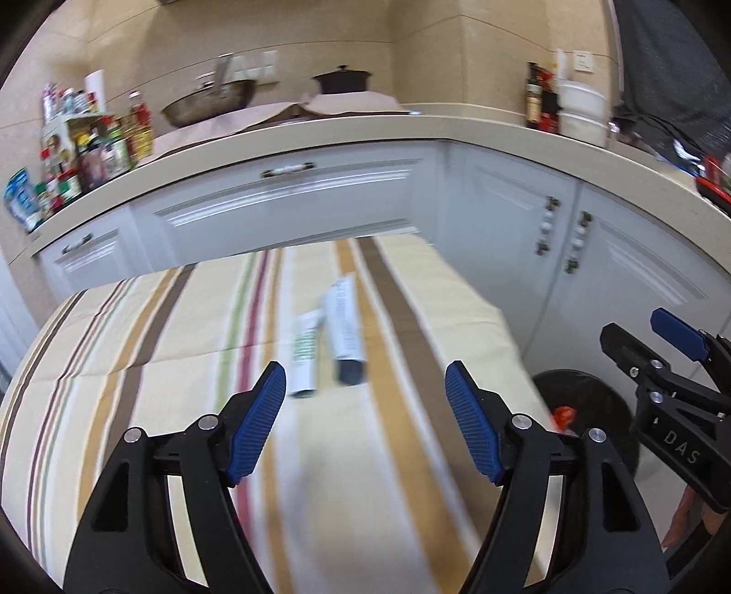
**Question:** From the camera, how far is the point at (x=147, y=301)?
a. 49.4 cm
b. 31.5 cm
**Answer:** b.

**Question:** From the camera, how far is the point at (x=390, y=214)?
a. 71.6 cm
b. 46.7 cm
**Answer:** a.

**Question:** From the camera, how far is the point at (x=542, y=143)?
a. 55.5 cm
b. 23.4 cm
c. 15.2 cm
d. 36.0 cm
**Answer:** d.

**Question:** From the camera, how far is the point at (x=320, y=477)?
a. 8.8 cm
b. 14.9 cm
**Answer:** b.

